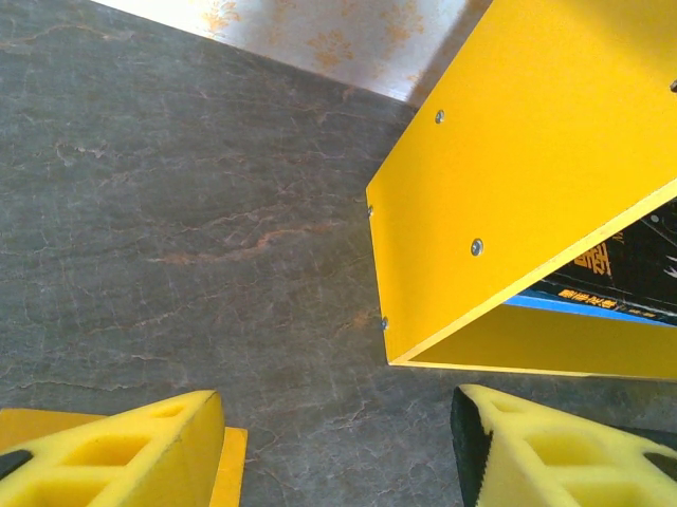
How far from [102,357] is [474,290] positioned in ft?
0.836

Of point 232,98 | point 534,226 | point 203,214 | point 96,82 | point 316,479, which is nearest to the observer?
point 534,226

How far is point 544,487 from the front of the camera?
5.5 centimetres

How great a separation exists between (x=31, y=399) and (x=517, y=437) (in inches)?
11.62

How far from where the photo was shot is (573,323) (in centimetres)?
46.2

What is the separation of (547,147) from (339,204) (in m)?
0.239

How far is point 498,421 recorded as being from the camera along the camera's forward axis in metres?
0.072

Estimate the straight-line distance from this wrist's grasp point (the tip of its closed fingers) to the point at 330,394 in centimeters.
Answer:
24.9

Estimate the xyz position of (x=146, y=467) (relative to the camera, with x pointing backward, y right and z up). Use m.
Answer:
(-0.062, -0.028, -0.032)

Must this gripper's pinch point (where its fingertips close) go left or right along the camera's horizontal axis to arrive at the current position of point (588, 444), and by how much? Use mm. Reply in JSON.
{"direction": "right", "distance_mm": 41}

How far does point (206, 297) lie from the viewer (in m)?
0.333

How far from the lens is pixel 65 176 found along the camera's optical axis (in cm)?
34.0

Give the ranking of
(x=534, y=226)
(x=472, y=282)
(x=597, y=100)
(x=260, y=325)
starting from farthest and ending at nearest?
1. (x=260, y=325)
2. (x=472, y=282)
3. (x=534, y=226)
4. (x=597, y=100)

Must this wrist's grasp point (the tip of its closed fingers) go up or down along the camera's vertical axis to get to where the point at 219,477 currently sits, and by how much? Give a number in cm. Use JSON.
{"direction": "down", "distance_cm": 10.4}

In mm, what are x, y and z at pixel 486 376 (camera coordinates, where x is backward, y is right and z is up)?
(-396, 146, -117)

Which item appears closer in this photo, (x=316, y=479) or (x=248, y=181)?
(x=316, y=479)

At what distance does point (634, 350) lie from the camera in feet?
1.569

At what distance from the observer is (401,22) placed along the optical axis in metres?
0.499

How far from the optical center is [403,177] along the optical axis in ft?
1.272

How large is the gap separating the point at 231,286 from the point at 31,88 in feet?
0.850

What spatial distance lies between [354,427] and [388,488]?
0.050 meters

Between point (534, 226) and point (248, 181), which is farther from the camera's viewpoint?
point (248, 181)

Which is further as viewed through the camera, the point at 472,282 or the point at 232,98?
the point at 232,98

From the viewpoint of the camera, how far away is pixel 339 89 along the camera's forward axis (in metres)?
0.548

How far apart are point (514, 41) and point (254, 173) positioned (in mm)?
254

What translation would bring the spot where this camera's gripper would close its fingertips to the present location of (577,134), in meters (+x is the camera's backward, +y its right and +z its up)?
(-0.119, 0.125, 0.097)

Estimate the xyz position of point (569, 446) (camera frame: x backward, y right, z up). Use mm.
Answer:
(-70, 40, -33)
